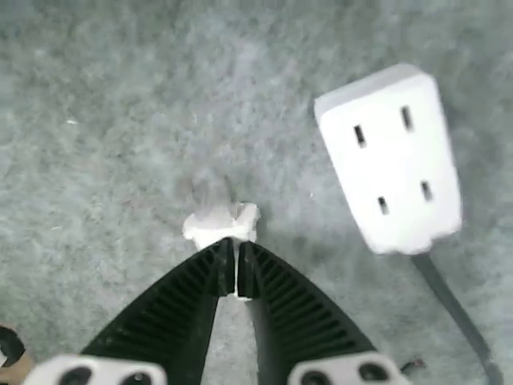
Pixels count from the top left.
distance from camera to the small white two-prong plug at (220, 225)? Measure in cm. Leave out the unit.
12.0
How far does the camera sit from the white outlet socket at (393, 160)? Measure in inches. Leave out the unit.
3.8
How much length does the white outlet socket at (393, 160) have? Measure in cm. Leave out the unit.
5.3
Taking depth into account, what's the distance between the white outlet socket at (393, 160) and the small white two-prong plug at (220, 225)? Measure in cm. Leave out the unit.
5.8
